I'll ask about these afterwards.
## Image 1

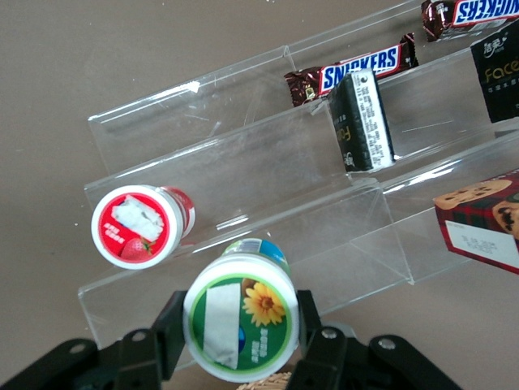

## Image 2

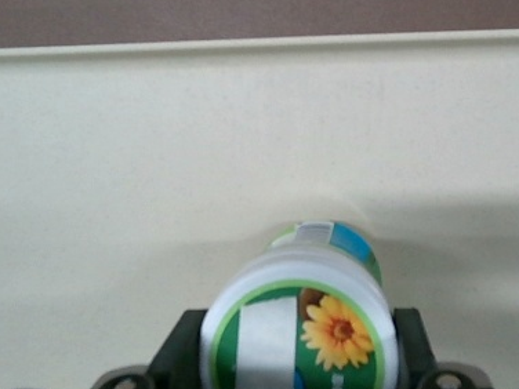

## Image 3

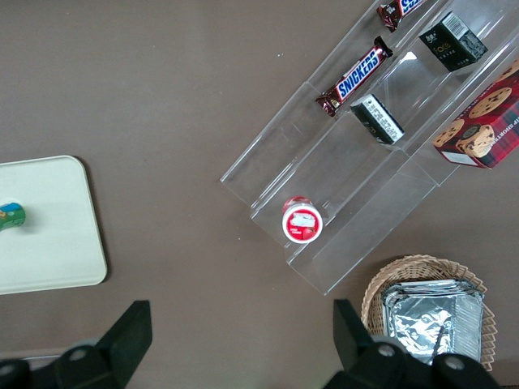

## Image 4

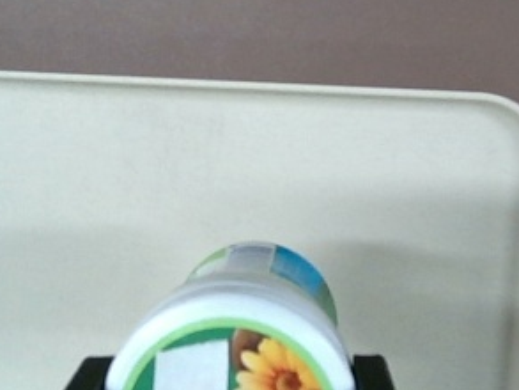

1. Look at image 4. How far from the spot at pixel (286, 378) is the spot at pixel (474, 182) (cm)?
19.8 centimeters
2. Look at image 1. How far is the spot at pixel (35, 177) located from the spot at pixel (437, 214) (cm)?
41.6 centimeters
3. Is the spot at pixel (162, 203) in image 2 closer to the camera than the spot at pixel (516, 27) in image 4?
yes
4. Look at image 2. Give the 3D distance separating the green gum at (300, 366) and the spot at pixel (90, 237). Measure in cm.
14.6 centimeters
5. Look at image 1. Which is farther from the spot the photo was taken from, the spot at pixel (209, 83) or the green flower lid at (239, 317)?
the spot at pixel (209, 83)
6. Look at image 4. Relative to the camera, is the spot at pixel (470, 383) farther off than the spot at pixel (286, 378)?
yes
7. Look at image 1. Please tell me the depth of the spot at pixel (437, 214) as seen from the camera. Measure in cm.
22.1 centimeters
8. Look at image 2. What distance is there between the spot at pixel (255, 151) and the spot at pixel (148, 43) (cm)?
6.6 centimeters
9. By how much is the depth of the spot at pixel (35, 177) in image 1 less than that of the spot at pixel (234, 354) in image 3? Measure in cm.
29.9 centimeters
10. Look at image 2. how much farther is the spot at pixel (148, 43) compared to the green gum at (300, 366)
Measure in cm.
9.3 centimeters
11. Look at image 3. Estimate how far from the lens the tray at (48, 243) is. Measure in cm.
63.3 centimeters
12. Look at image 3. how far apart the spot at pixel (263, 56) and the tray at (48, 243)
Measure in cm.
56.3 centimeters
